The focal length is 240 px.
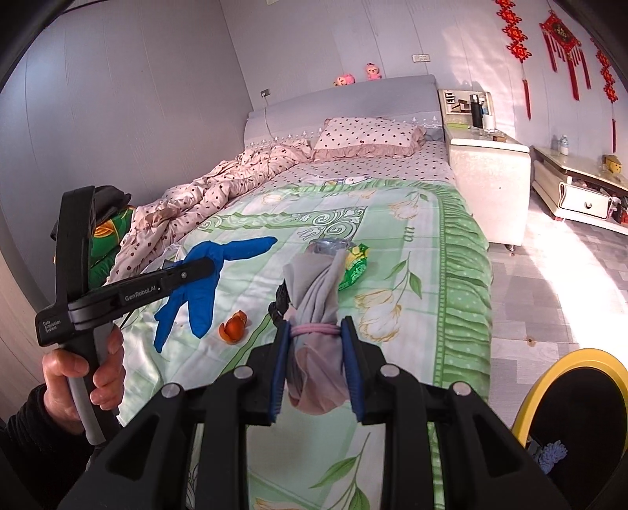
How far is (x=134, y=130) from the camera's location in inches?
50.69

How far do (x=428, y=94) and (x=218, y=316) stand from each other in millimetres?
2053

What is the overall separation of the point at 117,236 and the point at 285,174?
115.2cm

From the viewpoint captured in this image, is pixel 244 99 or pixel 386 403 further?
pixel 244 99

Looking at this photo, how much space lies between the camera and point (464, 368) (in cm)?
25.1

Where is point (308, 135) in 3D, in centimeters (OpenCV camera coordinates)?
(-4.8, -118.9, 193.6)

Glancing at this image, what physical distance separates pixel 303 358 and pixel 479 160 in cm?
125.1

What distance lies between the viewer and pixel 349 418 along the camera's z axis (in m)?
0.240

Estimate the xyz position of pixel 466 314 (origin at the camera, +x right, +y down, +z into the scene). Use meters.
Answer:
(0.239, 0.073, 0.318)

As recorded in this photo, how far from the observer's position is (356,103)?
167.8 centimetres

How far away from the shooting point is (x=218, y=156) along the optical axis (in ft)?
6.942

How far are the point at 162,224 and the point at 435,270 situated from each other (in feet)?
3.899

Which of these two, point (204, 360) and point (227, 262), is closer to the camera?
point (204, 360)

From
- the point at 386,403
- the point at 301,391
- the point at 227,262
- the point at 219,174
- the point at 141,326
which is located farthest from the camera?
the point at 219,174

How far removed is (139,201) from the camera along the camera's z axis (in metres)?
1.495

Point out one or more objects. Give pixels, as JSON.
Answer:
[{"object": "green-and-silver snack bag", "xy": [349, 259]}, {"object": "yellow-rimmed bin", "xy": [569, 392]}]

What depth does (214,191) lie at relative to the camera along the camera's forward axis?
1.308 meters

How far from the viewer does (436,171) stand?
3.150 ft
